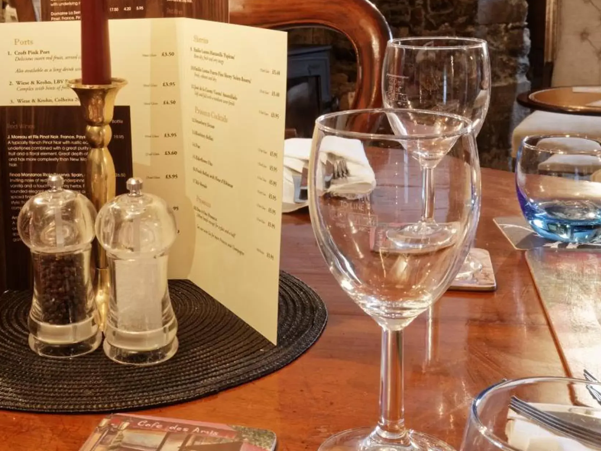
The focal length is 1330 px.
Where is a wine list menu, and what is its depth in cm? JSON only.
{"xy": [186, 136], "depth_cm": 106.8}
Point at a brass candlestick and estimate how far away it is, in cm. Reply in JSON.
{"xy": [98, 165], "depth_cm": 101.2}
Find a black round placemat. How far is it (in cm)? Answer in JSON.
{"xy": [91, 374], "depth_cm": 94.8}
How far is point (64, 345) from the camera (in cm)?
98.1
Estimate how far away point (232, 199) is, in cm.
100.5
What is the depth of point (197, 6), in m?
1.049
